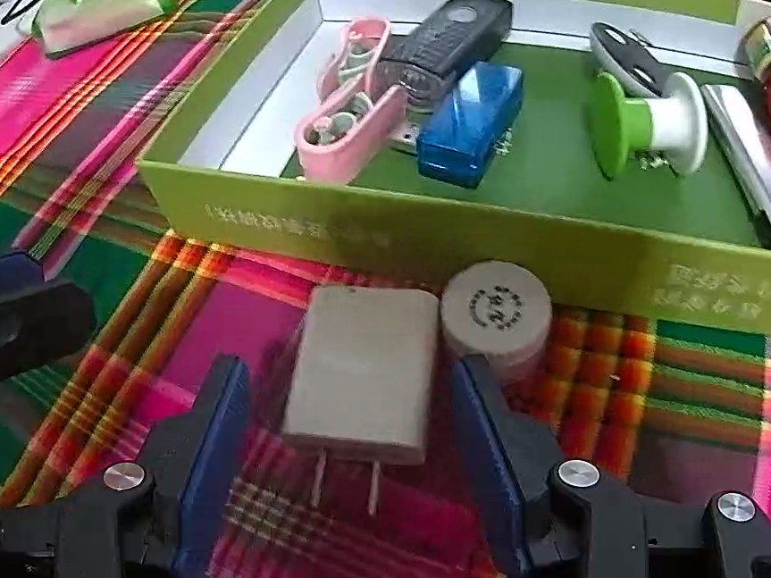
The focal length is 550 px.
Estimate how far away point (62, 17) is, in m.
0.284
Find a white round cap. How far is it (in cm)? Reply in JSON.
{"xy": [494, 303], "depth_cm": 12.6}
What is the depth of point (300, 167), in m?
0.192
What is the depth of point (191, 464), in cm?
8.1
